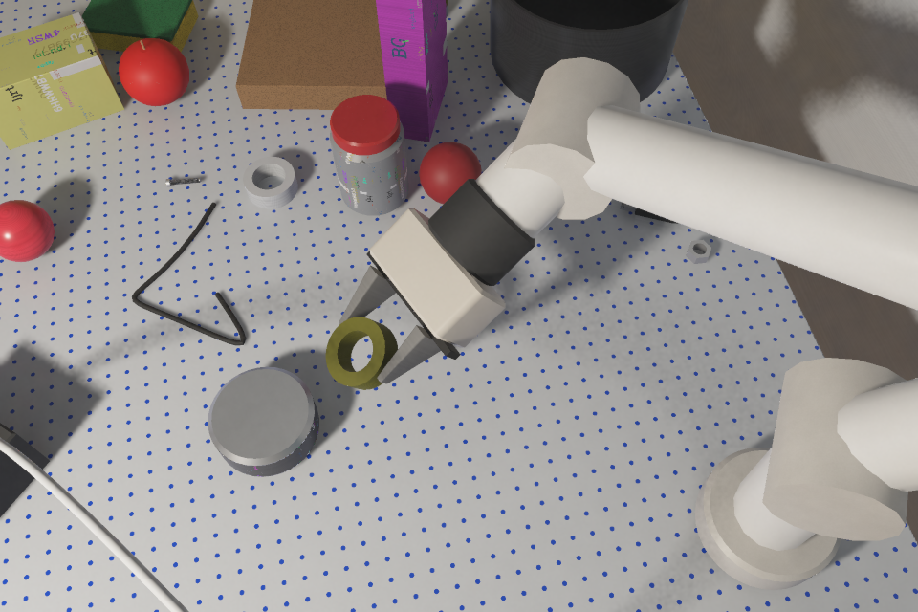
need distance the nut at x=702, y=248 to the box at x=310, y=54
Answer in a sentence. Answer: I get 44.2cm.
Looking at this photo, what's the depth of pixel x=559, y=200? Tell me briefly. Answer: Roughly 59.5cm from the viewpoint.
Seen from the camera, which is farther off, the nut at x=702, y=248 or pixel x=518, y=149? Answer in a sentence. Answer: The more distant is the nut at x=702, y=248.
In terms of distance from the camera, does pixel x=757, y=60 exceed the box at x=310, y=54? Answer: Yes.
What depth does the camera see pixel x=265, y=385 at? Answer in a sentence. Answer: I'd estimate 68.3cm.
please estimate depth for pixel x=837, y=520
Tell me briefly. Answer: Around 50.4cm.
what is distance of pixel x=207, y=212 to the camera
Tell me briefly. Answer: Approximately 80.9cm.
